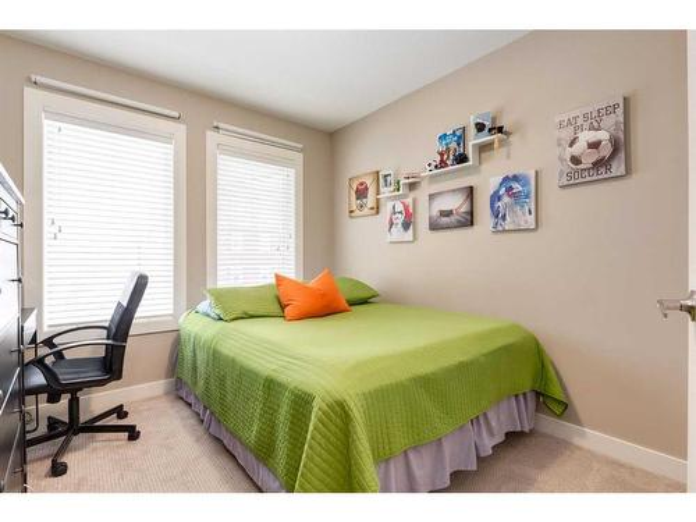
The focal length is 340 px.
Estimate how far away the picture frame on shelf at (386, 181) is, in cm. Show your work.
Edges: (387, 169), (387, 193)
Physical size ≈ 21.9 cm
Size in the image = 193 - 169 = 24 px
Depth = focal length · physical size / size in the image = 340 · 21.9 / 24 = 310.2 cm
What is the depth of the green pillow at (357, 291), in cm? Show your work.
Edges: (340, 291), (377, 291)
Physical size ≈ 33.2 cm
Size in the image = 377 - 340 = 37 px
Depth = focal length · physical size / size in the image = 340 · 33.2 / 37 = 305.1 cm
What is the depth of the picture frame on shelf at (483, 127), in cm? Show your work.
Edges: (481, 112), (481, 139)
Physical size ≈ 18.9 cm
Size in the image = 139 - 112 = 27 px
Depth = focal length · physical size / size in the image = 340 · 18.9 / 27 = 238.0 cm
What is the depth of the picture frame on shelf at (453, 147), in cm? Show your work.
Edges: (451, 129), (451, 166)
Physical size ≈ 28.5 cm
Size in the image = 166 - 129 = 37 px
Depth = focal length · physical size / size in the image = 340 · 28.5 / 37 = 261.9 cm
